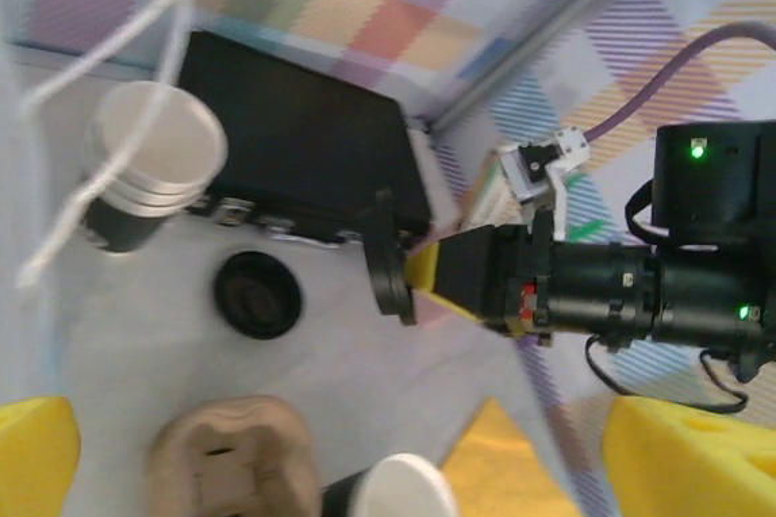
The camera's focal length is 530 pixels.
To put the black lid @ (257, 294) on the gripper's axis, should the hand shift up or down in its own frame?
Shift down.

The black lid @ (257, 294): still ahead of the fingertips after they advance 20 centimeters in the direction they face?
Yep

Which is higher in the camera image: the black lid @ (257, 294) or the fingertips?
The black lid @ (257, 294) is higher in the camera image.

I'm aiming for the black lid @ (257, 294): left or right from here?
That's left.

